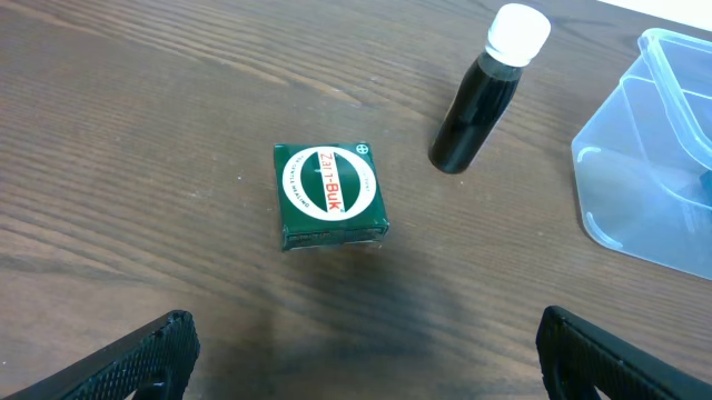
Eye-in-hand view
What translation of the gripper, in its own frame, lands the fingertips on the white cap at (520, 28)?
8.8 cm right, 7.1 cm up, 14.4 cm forward

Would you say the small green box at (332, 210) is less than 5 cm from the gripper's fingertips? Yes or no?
No

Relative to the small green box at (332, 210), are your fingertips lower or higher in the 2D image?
Lower

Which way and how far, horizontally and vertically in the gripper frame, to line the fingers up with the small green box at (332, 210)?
1.4 cm left, 2.3 cm down

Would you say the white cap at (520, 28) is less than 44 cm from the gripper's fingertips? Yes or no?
Yes

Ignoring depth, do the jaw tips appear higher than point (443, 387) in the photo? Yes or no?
Yes

